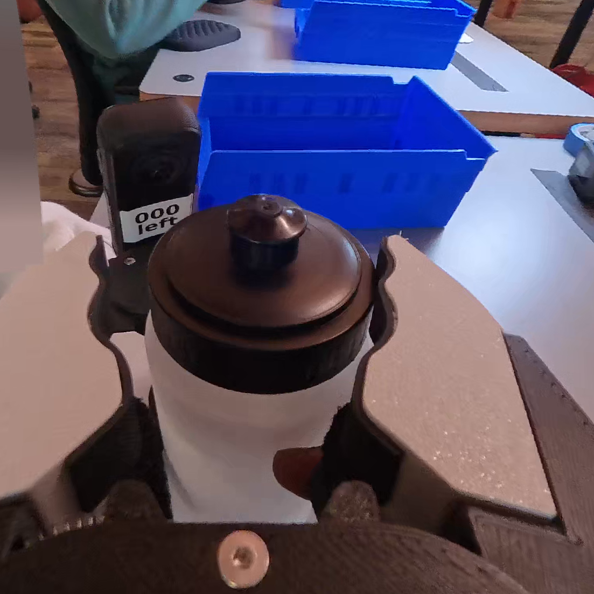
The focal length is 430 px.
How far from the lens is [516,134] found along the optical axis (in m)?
0.72

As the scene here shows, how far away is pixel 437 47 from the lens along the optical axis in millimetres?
788

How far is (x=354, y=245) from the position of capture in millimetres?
132

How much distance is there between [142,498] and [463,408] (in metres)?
0.05

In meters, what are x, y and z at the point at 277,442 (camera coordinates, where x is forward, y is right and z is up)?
(0.131, -0.007, -0.042)

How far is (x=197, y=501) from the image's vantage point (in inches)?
6.30

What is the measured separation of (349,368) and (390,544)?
0.226ft

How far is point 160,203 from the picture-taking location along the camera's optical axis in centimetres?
20.9

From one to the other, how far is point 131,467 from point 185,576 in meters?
0.03

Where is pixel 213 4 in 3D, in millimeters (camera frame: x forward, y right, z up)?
(1074, -227, 786)

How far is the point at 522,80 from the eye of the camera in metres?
0.82

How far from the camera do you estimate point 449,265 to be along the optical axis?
0.47 metres

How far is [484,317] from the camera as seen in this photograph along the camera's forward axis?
0.10 metres

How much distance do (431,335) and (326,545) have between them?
50 millimetres

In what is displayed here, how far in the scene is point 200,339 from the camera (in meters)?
0.10

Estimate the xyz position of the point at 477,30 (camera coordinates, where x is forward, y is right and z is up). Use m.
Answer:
(1.087, 0.437, 0.666)

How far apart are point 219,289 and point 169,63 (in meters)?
0.76
